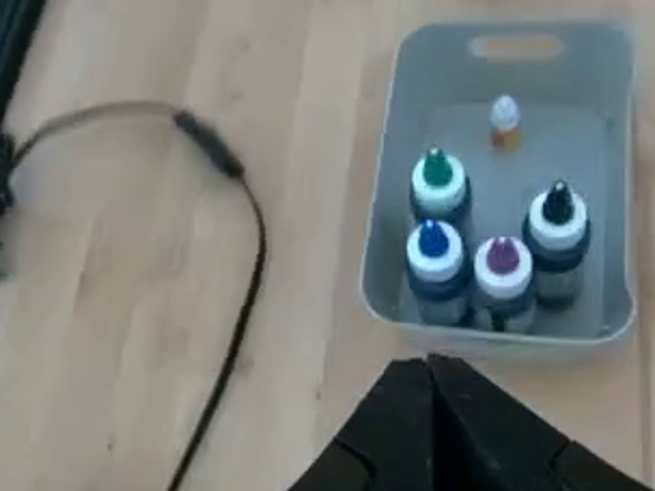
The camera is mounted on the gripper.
**Question:** The tray and the purple-tipped at (505,259): which of them is farther from the lens?
**Answer:** the tray

**Question:** How wide is the blue-tipped bottle at (438,259) from the gripper's point of view?
**Answer:** 3.1 centimeters

**Question:** What's the distance from my viewpoint to the blue-tipped bottle at (438,259)?
**Answer:** 33.9 centimeters

